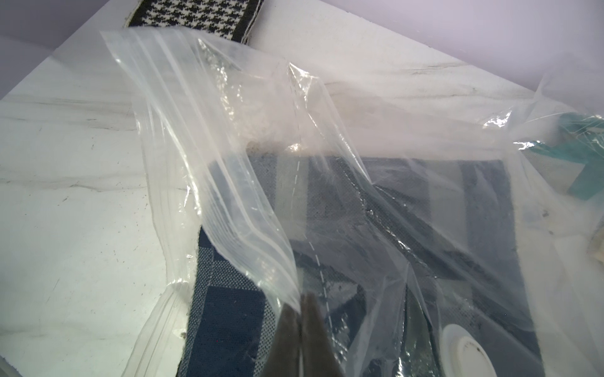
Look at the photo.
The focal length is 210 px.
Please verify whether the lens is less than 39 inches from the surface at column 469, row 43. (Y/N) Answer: Y
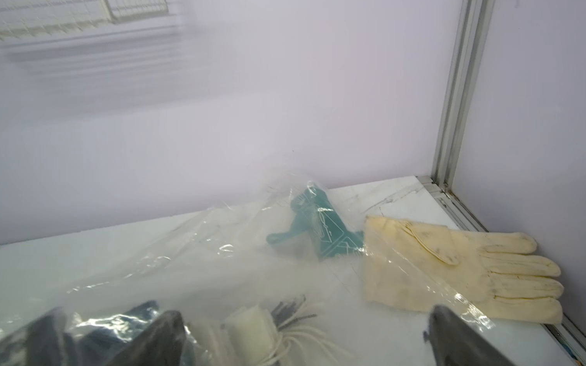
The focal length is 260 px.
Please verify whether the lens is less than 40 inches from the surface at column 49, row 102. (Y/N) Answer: Y
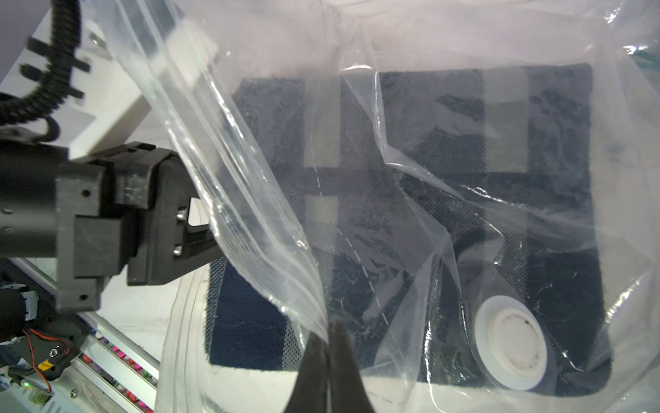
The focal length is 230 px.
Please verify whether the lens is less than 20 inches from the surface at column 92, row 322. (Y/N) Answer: Y
